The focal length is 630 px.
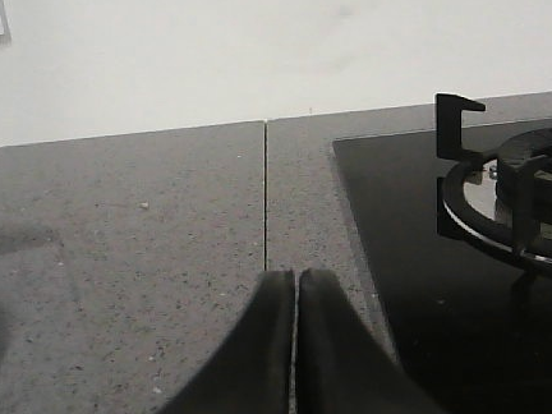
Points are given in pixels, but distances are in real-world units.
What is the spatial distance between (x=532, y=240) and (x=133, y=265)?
0.246 meters

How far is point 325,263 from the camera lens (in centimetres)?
38.8

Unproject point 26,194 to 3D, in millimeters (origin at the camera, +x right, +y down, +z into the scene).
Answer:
(-206, -11, 536)

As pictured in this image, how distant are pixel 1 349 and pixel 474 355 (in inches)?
9.44

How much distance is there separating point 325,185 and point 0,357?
0.254 m

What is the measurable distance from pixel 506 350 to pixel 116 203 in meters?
0.313

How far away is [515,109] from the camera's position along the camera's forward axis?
641 mm

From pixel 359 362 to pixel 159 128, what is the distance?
0.613 m

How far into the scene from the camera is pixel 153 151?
62.9 centimetres

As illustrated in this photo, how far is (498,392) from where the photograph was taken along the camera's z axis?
0.282 meters

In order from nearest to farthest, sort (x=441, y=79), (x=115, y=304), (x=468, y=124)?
(x=115, y=304) → (x=468, y=124) → (x=441, y=79)

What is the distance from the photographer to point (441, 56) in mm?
663

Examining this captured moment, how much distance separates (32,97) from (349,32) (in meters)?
0.334

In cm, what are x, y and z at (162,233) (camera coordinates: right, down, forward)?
(-7.9, 1.8, 44.8)

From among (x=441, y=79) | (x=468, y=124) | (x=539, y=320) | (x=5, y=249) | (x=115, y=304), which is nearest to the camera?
(x=539, y=320)

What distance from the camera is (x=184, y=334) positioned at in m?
0.345

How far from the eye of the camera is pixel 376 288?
35.8 cm

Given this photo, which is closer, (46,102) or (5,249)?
(5,249)

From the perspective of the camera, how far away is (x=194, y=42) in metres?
0.646

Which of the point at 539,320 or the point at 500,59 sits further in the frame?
the point at 500,59

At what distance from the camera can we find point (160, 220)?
0.467m

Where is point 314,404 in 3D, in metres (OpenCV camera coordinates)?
(0.005, 0.025, 0.084)

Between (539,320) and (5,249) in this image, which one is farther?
(5,249)
